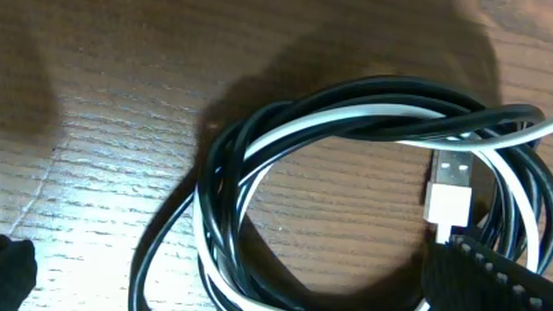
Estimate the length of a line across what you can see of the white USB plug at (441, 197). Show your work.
True span ≈ 1.4 cm
Opposite edges: (426, 196), (470, 199)
Span in the image = √((470 − 426)² + (199 − 196)²) = 44 px
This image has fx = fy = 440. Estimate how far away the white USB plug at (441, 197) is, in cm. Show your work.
Depth = focal length × true span ÷ span in the image = 440 × 1.4 ÷ 44 = 14.0 cm
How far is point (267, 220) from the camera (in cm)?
14.4
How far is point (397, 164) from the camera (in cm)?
14.9
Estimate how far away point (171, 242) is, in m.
0.138
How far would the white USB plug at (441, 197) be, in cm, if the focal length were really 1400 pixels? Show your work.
Depth = focal length × true span ÷ span in the image = 1400 × 1.4 ÷ 44 = 44.5 cm
